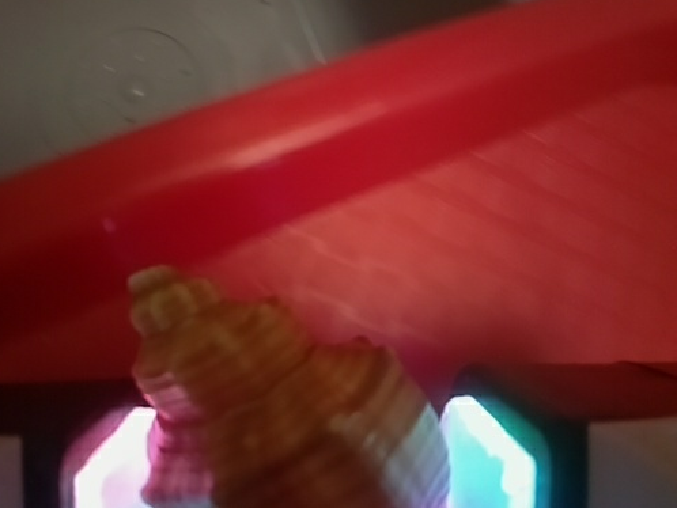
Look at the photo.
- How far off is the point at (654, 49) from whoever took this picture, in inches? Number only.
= 3.8
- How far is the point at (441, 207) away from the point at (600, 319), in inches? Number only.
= 1.7
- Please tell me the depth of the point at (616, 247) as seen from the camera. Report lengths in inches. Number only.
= 4.0
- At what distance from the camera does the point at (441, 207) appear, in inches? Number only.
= 3.5
